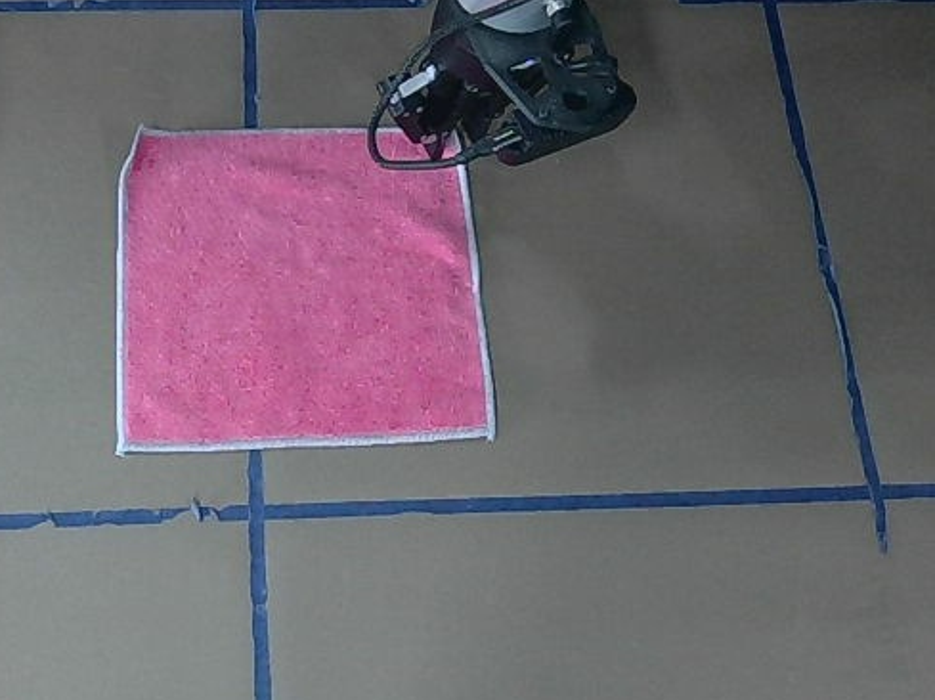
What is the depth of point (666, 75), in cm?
98.7
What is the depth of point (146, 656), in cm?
79.5
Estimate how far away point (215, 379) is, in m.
0.873
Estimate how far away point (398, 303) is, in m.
0.895
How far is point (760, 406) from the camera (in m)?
0.882
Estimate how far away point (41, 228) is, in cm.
91.6
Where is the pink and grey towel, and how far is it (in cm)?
(276, 287), 89.4 cm
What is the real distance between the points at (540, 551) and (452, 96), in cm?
29.6
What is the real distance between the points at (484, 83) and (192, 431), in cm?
28.7
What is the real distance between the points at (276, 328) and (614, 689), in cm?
31.5
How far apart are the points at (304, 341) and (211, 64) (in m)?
0.235
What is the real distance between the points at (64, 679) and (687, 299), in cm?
48.3
